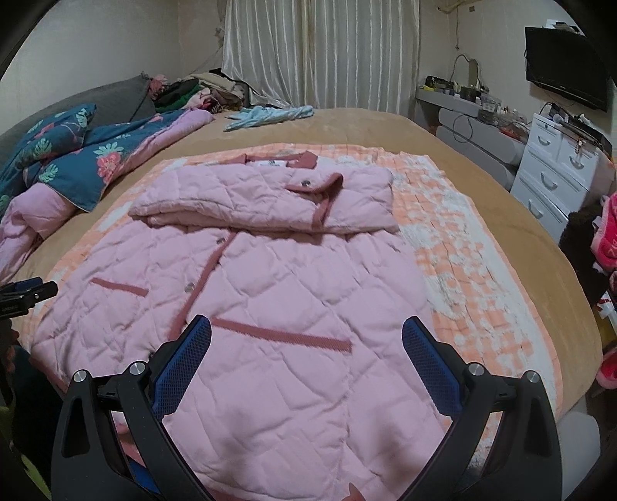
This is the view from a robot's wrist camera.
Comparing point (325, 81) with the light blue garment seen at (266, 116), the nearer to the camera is the light blue garment seen at (266, 116).
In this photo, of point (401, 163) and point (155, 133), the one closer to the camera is point (401, 163).
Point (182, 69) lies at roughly 197.2cm from the camera.
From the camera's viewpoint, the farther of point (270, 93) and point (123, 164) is point (270, 93).
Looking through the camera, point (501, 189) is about 53.5cm away.
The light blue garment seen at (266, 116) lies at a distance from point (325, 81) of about 171.1cm.
